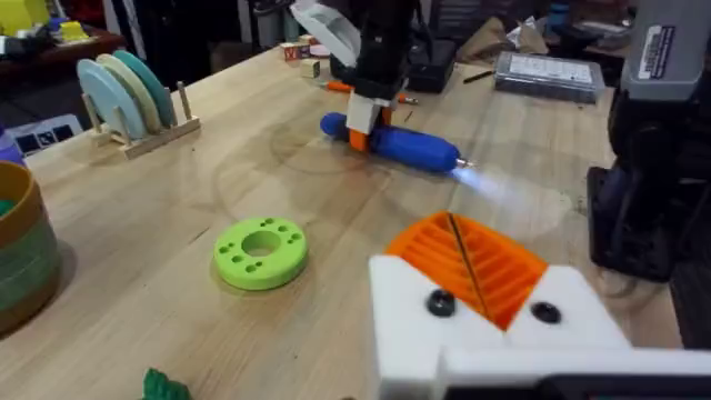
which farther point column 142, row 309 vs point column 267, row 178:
point column 267, row 178
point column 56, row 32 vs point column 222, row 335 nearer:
point column 222, row 335
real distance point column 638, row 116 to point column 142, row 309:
47.1 centimeters
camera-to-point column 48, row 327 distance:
33.3 centimeters
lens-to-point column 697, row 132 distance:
35.9 centimeters
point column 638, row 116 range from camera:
36.5 centimeters
